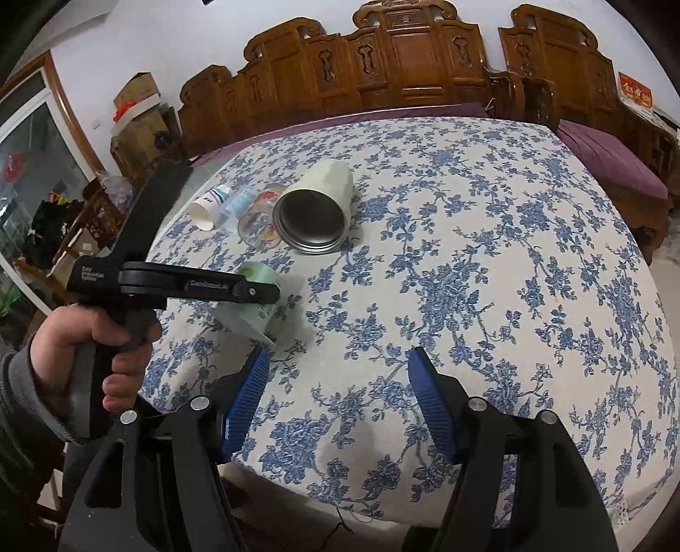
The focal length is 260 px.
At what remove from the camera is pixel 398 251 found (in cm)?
29.3

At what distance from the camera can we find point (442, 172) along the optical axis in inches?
14.88

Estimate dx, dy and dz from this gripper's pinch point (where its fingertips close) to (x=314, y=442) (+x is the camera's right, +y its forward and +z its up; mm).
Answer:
(-21, 57, -91)

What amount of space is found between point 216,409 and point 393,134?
0.632 metres

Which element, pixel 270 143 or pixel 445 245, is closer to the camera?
pixel 445 245

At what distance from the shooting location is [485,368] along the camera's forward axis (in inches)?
7.25

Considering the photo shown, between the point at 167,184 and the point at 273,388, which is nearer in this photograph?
the point at 167,184

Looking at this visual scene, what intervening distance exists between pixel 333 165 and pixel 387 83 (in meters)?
1.106

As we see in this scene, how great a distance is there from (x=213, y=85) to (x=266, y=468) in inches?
79.81

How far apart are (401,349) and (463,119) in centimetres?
65.0

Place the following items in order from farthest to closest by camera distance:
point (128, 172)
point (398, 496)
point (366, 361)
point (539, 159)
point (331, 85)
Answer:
point (128, 172)
point (331, 85)
point (539, 159)
point (366, 361)
point (398, 496)

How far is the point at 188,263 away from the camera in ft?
1.359

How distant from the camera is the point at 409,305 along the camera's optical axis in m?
0.245

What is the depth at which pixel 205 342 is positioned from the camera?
0.284m

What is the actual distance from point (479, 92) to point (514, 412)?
1.347 metres

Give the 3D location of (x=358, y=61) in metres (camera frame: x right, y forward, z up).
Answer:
(0.100, 0.963, 1.147)

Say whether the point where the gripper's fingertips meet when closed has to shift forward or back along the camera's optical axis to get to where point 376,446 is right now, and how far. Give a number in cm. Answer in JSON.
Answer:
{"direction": "forward", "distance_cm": 4.3}

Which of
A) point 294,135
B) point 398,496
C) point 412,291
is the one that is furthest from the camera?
point 294,135

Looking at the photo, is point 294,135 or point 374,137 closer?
point 374,137

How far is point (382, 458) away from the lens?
0.540 feet

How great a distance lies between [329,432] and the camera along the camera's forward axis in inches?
7.44

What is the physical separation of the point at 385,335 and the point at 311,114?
1442 mm

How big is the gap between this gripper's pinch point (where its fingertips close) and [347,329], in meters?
0.118

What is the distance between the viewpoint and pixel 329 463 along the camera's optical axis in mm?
172

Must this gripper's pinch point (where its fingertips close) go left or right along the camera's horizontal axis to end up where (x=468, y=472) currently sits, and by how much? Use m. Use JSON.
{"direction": "right", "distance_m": 0.030}

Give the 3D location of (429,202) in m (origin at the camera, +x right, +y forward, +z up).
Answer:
(0.126, 0.335, 0.116)

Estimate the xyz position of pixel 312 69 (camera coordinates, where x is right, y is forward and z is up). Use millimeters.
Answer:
(-143, 1055, 1185)
